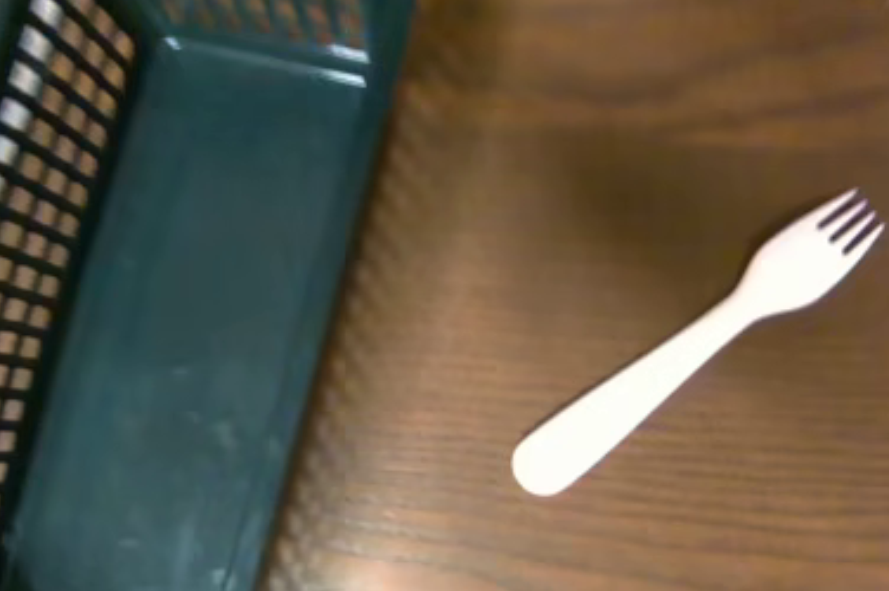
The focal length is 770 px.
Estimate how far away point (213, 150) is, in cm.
31.2
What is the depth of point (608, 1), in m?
0.296
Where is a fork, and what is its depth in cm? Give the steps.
Location: (809, 254)
Opposite edges: (517, 477), (872, 210)
Apparent size = sqrt((872 - 517)^2 + (477 - 210)^2) = 444 px
True size: about 16.1 cm
Depth = focal length * true size / apparent size = 770 * 16.1 / 444 = 27.9 cm
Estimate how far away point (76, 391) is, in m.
0.313
